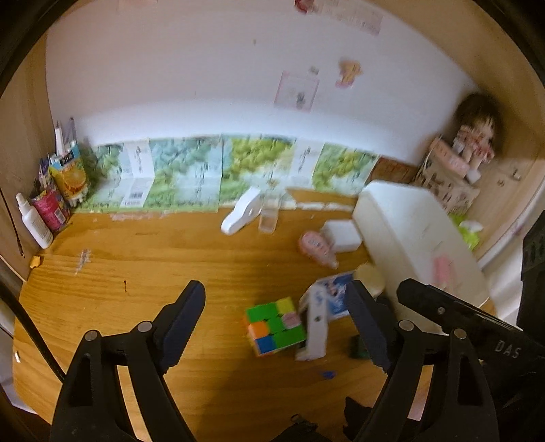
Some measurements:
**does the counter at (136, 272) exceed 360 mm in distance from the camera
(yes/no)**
no

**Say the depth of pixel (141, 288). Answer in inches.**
approx. 10.0 in

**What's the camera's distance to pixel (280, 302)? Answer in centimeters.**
approx. 22.9 cm

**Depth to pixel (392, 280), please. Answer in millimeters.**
approx. 297 mm

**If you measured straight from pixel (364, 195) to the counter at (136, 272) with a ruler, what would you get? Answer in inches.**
approx. 16.4 in

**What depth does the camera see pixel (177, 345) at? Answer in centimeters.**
approx. 7.4 cm

